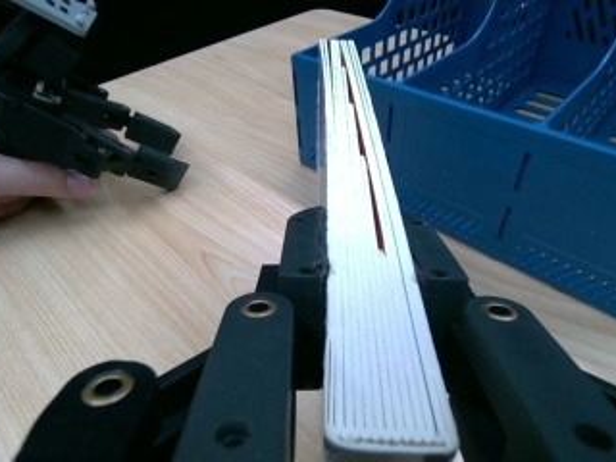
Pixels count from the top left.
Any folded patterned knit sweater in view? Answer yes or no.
No.

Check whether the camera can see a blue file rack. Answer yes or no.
Yes.

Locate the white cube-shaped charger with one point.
White cube-shaped charger not found.

